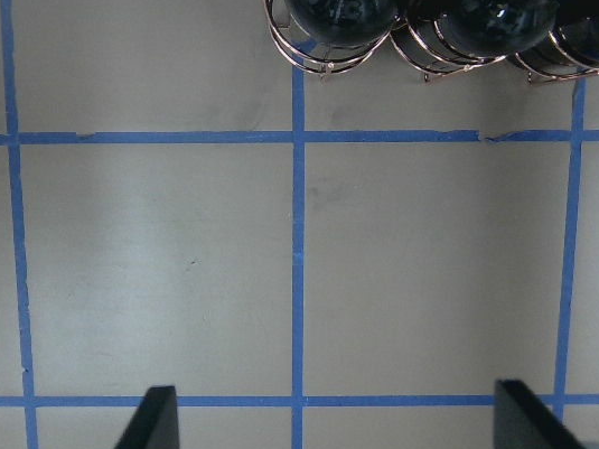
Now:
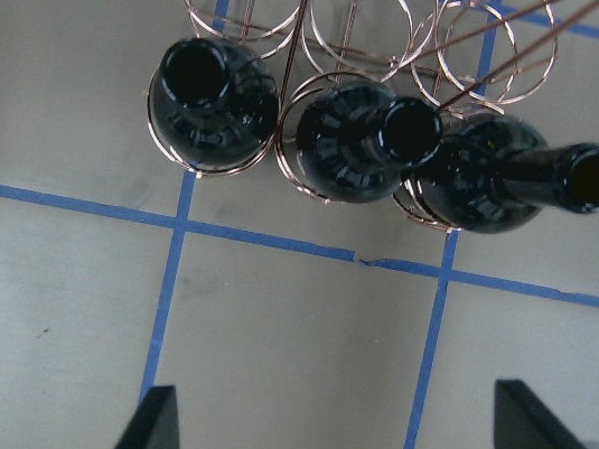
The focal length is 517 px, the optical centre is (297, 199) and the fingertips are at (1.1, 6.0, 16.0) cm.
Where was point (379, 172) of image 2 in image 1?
[536, 8]
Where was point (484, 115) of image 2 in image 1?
out of view
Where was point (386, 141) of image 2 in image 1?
out of view
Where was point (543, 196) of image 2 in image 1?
out of view
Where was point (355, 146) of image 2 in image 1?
out of view
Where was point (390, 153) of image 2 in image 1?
out of view
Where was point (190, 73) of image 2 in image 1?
out of view
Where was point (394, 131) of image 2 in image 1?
out of view
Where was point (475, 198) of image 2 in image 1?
out of view
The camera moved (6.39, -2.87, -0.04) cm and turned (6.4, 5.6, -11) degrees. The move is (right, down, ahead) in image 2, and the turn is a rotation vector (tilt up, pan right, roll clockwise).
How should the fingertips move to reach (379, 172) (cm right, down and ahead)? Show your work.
Match in image 1: (536, 8)
Lens distortion: small
With the camera's turn undone = (536, 8) rotated by (-6.4, -5.6, 11) degrees = (496, 118)
Shift in x = 496 − 379 = 117 px
Pixels from centre = 496 − 297 = 199 px
Depth = (focal length × move right − pixels from centre × move ahead) ÷ shift = (517 × 6.39 − 199 × (-0.04)) ÷ 117 = (3303.63 − (-7.96)) ÷ 117 = 3311.59 ÷ 117 = 28.3 cm
Right of the camera = (x − centre x) × depth ÷ focal length = (379 − 297) × 28.3 ÷ 517 = 4.5 cm
Down from the camera = (y − centre y) × depth ÷ focal length = (172 − 199) × 28.3 ÷ 517 = -1.5 cm
Offset = (right, down, depth) − fingertips = (4.5, -1.5, 28.3) − (1.1, 6.0, 16.0) = (3.4, -7.5, 12.3) cm
Would the fingertips close on that exact spot? no
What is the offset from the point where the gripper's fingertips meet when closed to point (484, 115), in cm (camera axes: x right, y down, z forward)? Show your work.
Match in image 1: out of view, so can't triangulate
Depth ≈ 30.6 cm
Right of the camera = (x − centre x) × depth ÷ focal length = (484 − 297) × 30.6 ÷ 517 = 11.1 cm
Down from the camera = (y − centre y) × depth ÷ focal length = (115 − 199) × 30.6 ÷ 517 = -5.0 cm
Offset = (right, down, depth) − fingertips = (11.1, -5.0, 30.6) − (1.1, 6.0, 16.0) = (10.0, -11.0, 14.6) cm
Would the fingertips close on that exact spot? no
